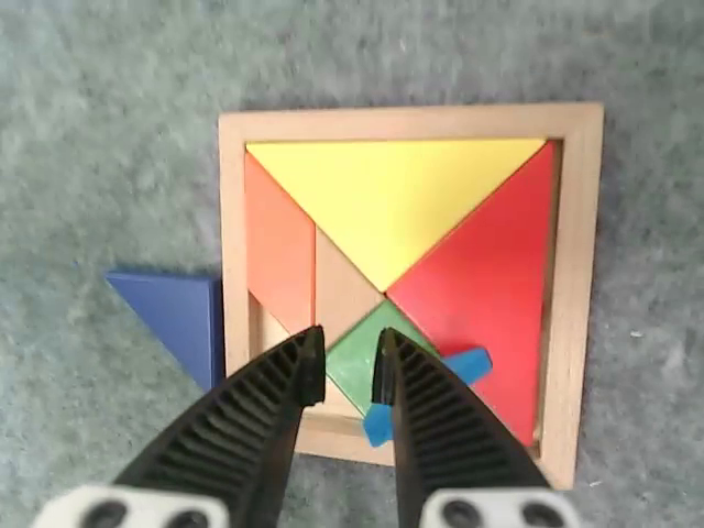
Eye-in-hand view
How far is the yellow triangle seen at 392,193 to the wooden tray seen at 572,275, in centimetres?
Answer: 6.4 cm
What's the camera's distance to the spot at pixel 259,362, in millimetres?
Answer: 112 mm
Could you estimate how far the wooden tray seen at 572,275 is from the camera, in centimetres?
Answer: 15.9 cm
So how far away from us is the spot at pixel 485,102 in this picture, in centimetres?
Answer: 16.4 cm
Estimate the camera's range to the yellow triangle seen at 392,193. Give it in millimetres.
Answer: 170 mm
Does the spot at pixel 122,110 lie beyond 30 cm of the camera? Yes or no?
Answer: no
